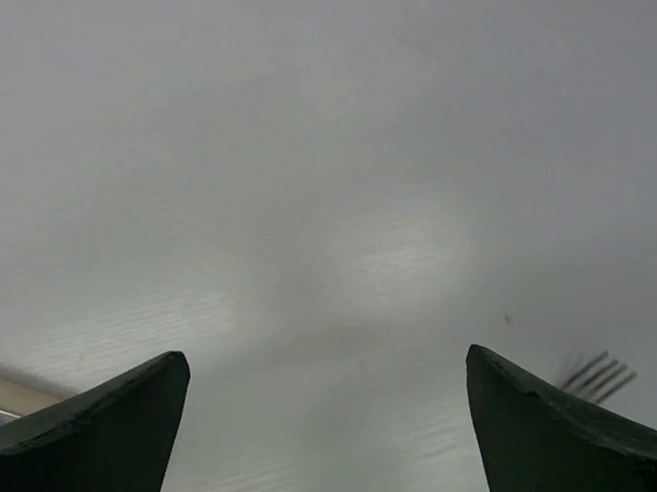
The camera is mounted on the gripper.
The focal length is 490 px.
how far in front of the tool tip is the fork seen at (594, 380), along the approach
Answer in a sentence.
Only counting the approach direction, the fork seen at (594, 380) is forward of the fingertip plane by 6.5 cm.

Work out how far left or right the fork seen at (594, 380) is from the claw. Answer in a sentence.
In the left-right direction, the fork seen at (594, 380) is displaced from the claw by 15.5 cm to the right.

